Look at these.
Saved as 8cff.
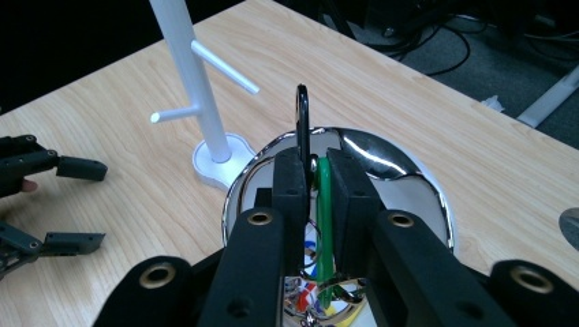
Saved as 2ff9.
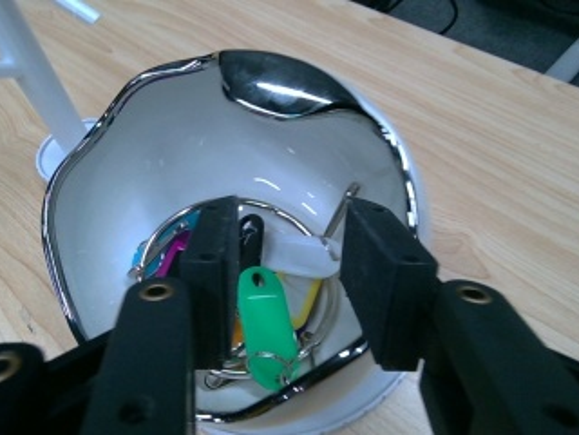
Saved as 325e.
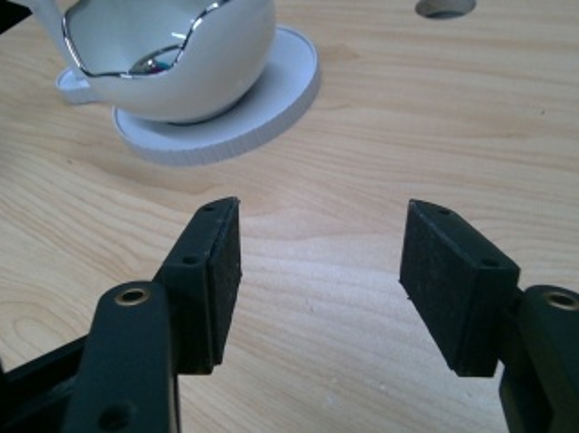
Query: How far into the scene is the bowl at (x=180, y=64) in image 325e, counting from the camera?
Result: Estimated at 8.6 inches.
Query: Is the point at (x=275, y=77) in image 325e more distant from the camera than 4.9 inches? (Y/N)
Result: Y.
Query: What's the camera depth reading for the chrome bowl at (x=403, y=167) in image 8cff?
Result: Looks like 6.0 inches.
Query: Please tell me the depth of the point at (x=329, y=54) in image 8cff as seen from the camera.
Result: Maybe 16.1 inches.
